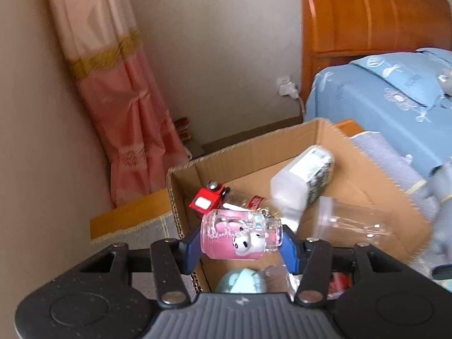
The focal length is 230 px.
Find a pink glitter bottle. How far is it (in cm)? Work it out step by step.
Position in the image: (243, 235)
Opposite edges: (240, 259), (241, 211)
Span in pixels = sqrt((241 - 240)^2 + (259 - 211)^2) = 48 px
Physical span: about 3.0 cm
Distance = focal length * physical span / span in pixels = 230 * 3.0 / 48 = 14.4 cm
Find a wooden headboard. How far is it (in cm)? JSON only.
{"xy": [358, 10], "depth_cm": 79.2}
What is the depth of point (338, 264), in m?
0.095
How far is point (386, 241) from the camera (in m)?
0.247
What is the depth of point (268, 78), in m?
1.090
